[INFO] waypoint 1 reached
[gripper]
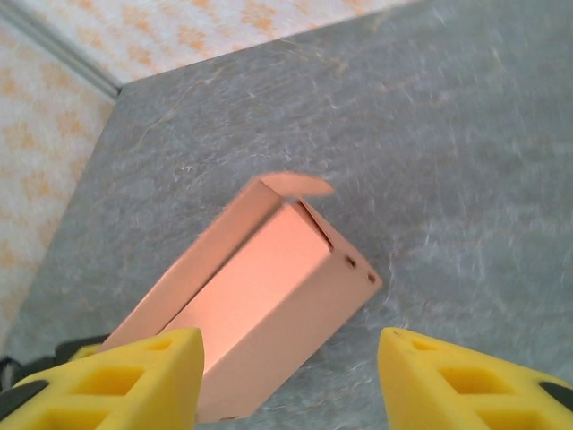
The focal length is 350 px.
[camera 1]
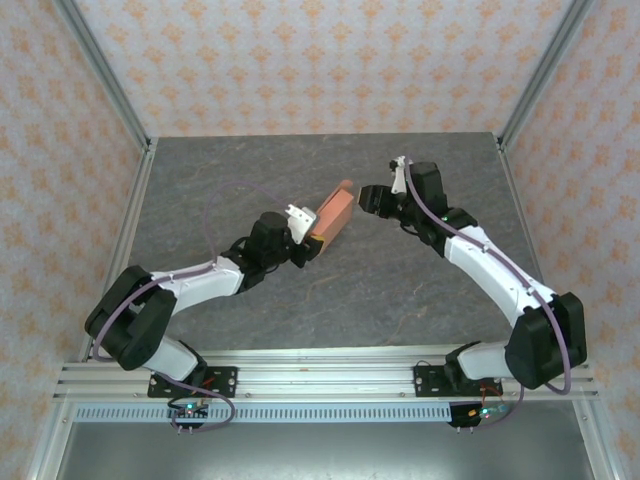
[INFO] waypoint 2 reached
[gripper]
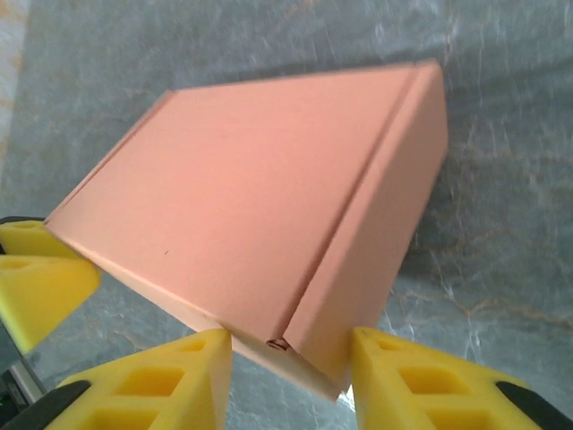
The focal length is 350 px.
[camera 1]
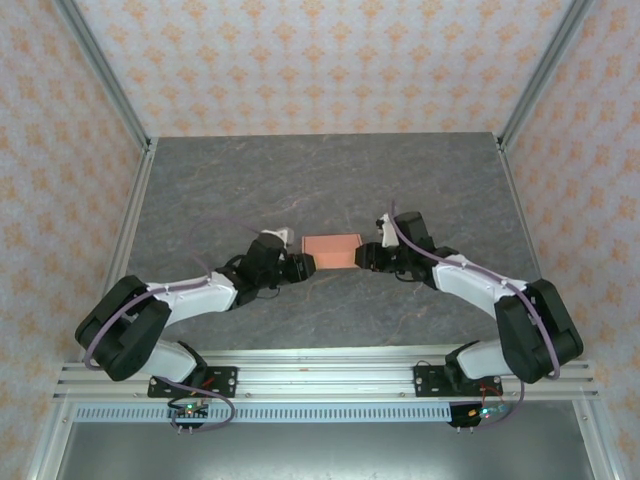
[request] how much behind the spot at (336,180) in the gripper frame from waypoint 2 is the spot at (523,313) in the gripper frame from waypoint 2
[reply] approximately 2.3 cm
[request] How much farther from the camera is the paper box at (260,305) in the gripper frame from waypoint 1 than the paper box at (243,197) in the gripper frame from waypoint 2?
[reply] 7.8 cm
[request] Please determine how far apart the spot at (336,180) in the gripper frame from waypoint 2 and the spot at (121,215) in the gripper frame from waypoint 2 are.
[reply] approximately 9.2 cm
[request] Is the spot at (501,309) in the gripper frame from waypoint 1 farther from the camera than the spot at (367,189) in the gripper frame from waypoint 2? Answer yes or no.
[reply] yes
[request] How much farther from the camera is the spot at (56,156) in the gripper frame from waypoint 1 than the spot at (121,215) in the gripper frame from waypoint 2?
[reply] 55.0 cm
